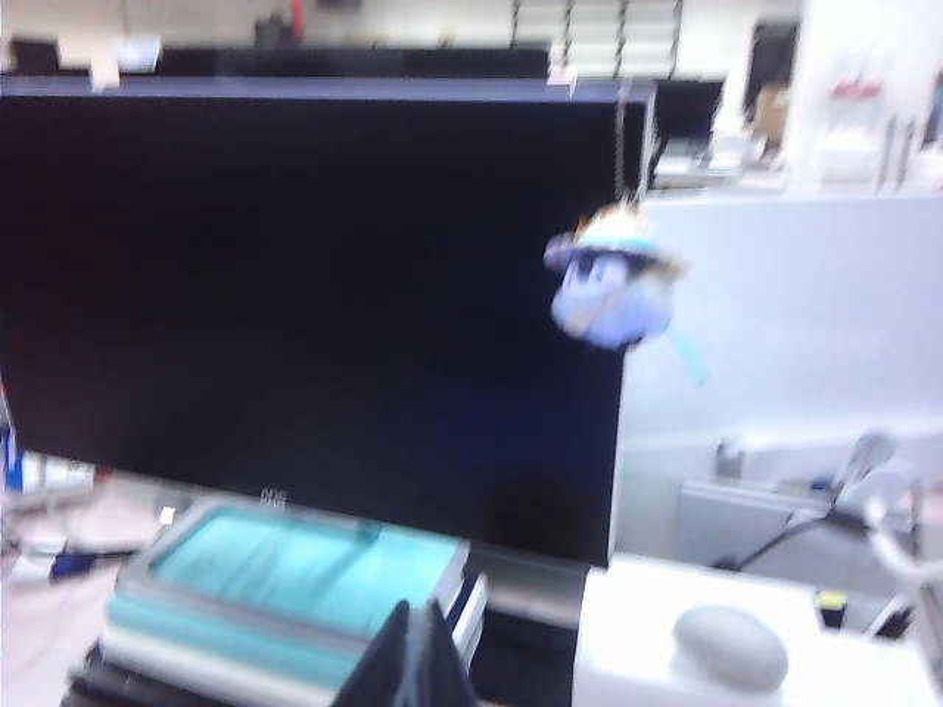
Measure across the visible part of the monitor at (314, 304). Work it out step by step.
Physical size ≈ 30.9 cm
Opposite edges: (314, 507), (316, 81)
Apparent size = √((316 - 314)² + (507 - 81)²) = 426 px
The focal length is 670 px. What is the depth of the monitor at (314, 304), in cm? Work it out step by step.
Depth = focal length × physical size / apparent size = 670 × 30.9 / 426 = 48.6 cm
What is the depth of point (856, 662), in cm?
47.4
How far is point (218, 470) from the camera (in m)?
0.545
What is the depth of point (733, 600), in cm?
53.0
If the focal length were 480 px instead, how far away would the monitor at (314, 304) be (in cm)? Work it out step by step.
Depth = focal length × physical size / apparent size = 480 × 30.9 / 426 = 34.8 cm
